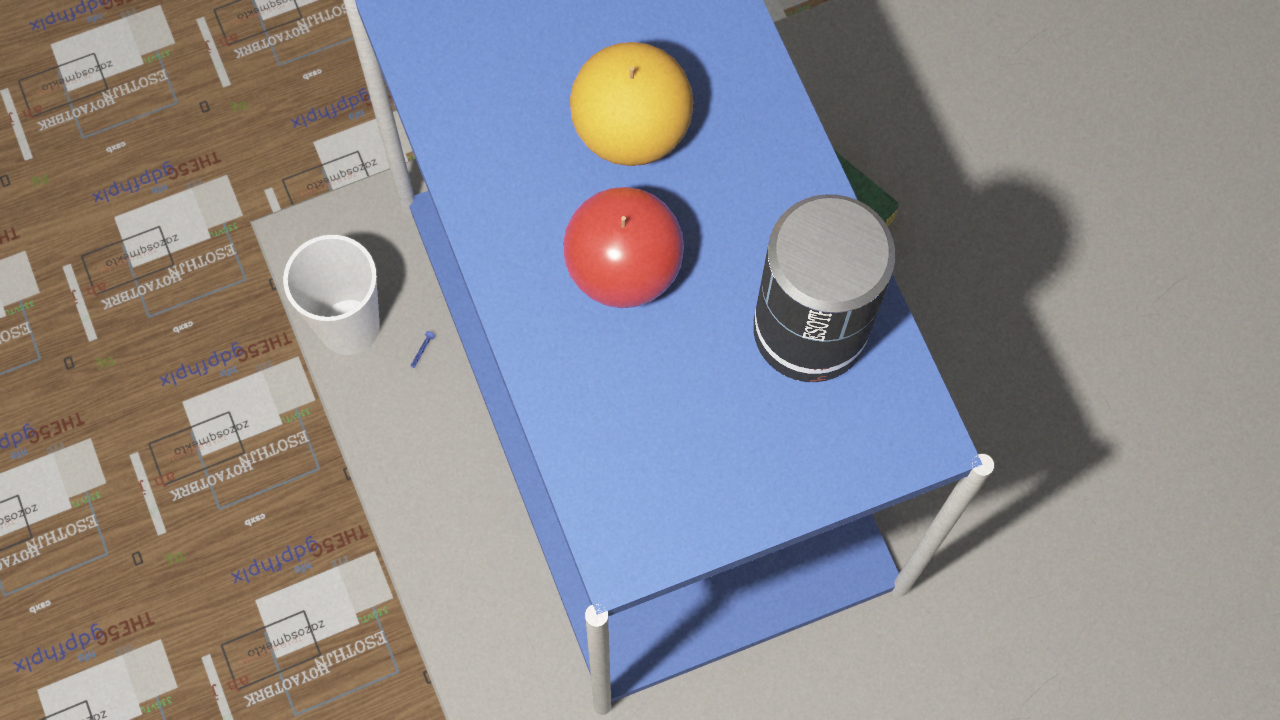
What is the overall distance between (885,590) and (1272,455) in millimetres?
317

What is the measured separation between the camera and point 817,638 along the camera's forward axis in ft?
4.41

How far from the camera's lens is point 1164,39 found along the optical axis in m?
1.51

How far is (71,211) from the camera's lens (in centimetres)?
230.9

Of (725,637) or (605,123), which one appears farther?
(725,637)

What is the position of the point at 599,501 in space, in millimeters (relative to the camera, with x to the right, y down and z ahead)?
(-23, 79, 1036)

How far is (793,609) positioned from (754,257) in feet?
1.14

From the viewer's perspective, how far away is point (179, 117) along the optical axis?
2353 millimetres

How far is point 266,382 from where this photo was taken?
223.8 centimetres

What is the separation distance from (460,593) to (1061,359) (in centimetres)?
48.8

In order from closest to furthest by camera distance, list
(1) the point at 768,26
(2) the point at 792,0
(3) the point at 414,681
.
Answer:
(1) the point at 768,26
(3) the point at 414,681
(2) the point at 792,0

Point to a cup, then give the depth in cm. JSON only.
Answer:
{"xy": [335, 290], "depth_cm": 140.3}

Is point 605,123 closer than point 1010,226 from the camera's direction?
Yes

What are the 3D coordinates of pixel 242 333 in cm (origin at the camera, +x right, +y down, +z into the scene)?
(-48.4, -3.2, 225.8)

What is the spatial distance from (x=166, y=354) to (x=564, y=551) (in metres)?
1.05

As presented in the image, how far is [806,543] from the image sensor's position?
1.35 metres

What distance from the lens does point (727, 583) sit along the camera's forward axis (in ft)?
4.39

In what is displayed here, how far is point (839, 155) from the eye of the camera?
56.58 inches
